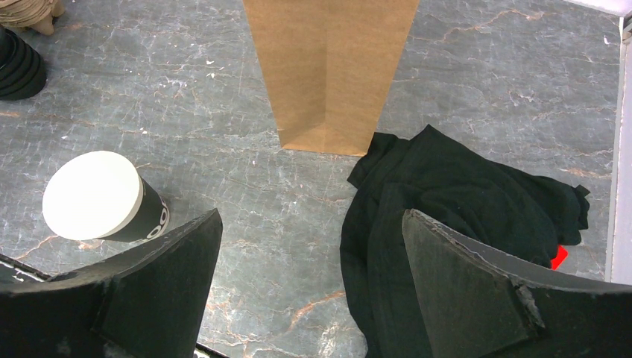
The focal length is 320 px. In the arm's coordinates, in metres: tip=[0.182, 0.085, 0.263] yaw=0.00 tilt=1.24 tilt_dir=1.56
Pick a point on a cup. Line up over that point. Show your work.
Cup: pixel (101, 204)
Spot straight below the gripper: (309, 267)
Gap right in the picture ≈ -0.198 m
Gap up in the picture ≈ 0.048 m
Picture right, in the arm's axes = (cos(yaw), sin(yaw)) = (cos(0.00), sin(0.00)) = (1.000, 0.000)
Picture up, in the arm's axes = (-sin(yaw), cos(yaw)) = (0.000, 1.000)
Move = gap right × picture right + gap up × picture up = -0.198 × (1.000, 0.000) + 0.048 × (0.000, 1.000) = (-0.198, 0.048) m
New position = tip + move = (0.182, 0.085) + (-0.198, 0.048) = (-0.016, 0.133) m
Distance to move = √((-0.198)² + 0.048²) = 0.204 m
Lined up already (within 0.02 m)? 0.204 ≥ 0.02, so no
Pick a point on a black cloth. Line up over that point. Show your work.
Black cloth: pixel (516, 210)
Spot straight below the gripper: (309, 267)
Gap right in the picture ≈ 0.221 m
Gap up in the picture ≈ 0.052 m
Picture right, in the arm's axes = (cos(yaw), sin(yaw)) = (cos(0.00), sin(0.00)) = (1.000, 0.000)
Picture up, in the arm's axes = (-sin(yaw), cos(yaw)) = (0.000, 1.000)
Move = gap right × picture right + gap up × picture up = 0.221 × (1.000, 0.000) + 0.052 × (0.000, 1.000) = (0.221, 0.052) m
New position = tip + move = (0.182, 0.085) + (0.221, 0.052) = (0.403, 0.137) m
Distance to move = √(0.221² + 0.052²) = 0.227 m
Lined up already (within 0.02 m)? 0.227 ≥ 0.02, so no
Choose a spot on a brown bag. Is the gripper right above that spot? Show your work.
Brown bag: pixel (330, 42)
Spot straight below the gripper: (309, 267)
Gap right in the picture ≈ 0.015 m
Gap up in the picture ≈ 0.156 m
Picture right, in the arm's axes = (cos(yaw), sin(yaw)) = (cos(0.00), sin(0.00)) = (1.000, 0.000)
Picture up, in the arm's axes = (-sin(yaw), cos(yaw)) = (0.000, 1.000)
Move = gap right × picture right + gap up × picture up = 0.015 × (1.000, 0.000) + 0.156 × (0.000, 1.000) = (0.015, 0.156) m
New position = tip + move = (0.182, 0.085) + (0.015, 0.156) = (0.197, 0.241) m
Distance to move = √(0.015² + 0.156²) = 0.157 m
Lined up (within 0.02 m)? 0.157 ≥ 0.02, so no
